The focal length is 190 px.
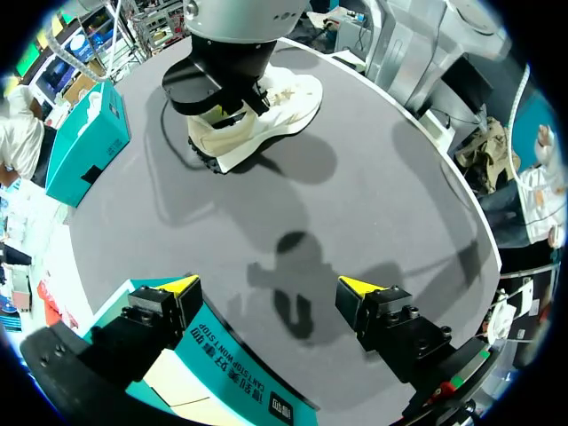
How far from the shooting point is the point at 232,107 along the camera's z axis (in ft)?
0.802

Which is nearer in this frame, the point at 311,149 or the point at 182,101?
the point at 182,101

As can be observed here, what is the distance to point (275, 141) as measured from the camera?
13.43 inches

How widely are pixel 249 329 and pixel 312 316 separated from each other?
103 millimetres

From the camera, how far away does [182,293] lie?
0.258 ft

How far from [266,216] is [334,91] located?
35.1 centimetres

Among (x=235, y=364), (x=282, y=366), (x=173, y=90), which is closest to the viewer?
(x=173, y=90)

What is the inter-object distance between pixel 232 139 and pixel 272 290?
0.241 m

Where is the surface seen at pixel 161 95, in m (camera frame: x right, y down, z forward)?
(-0.359, -0.360, 0.411)

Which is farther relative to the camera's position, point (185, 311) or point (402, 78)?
point (402, 78)

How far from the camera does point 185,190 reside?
321 mm

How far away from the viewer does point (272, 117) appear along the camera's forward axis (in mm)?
282

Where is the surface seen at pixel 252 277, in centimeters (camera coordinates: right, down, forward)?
(-4.0, 10.1, 27.9)

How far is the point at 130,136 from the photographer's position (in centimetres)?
37.3

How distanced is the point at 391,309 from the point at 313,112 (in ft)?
1.187

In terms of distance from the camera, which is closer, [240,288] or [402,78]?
[240,288]

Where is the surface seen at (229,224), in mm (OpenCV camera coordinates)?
(-80, 21, 302)

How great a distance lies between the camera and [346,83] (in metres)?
0.393

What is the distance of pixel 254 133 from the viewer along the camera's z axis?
28.7 centimetres

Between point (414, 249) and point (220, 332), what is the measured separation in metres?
0.364

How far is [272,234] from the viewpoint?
0.296 metres

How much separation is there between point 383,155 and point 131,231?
0.544m

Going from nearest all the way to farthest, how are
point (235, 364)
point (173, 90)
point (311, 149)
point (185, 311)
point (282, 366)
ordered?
point (185, 311)
point (173, 90)
point (235, 364)
point (282, 366)
point (311, 149)
